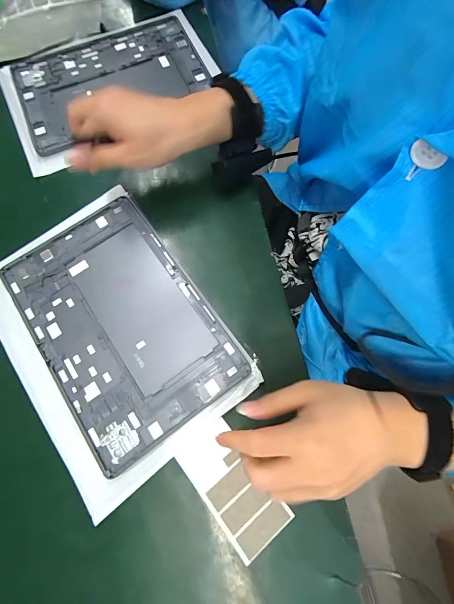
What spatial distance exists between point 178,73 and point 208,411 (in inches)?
17.82

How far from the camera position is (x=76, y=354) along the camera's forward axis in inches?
12.95

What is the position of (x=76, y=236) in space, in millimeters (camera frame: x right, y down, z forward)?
(-179, -79, 362)

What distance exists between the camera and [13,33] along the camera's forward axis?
407 mm

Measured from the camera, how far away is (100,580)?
28.6 cm

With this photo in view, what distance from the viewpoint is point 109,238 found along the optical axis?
0.362 metres

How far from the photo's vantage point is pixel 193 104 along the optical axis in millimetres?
303

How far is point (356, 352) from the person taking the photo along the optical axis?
1.288ft

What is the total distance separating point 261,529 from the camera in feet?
0.959

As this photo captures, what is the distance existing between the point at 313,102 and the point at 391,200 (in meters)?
0.136

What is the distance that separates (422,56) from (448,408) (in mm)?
252

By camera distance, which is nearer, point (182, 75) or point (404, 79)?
point (404, 79)

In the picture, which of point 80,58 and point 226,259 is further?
point 80,58

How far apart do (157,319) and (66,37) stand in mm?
442

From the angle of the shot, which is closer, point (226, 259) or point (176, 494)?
point (176, 494)

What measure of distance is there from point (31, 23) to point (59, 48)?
0.040m

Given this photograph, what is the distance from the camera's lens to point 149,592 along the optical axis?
0.284 meters

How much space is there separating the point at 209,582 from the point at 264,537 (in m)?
0.059

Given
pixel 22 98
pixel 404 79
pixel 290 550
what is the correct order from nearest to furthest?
pixel 404 79 < pixel 290 550 < pixel 22 98

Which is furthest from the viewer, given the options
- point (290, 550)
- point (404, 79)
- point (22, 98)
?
point (22, 98)

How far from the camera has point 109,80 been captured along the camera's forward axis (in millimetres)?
426

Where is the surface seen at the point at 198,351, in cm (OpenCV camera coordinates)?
(-3.0, 5.1, 32.9)

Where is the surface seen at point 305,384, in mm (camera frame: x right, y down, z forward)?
(68, 70, 275)
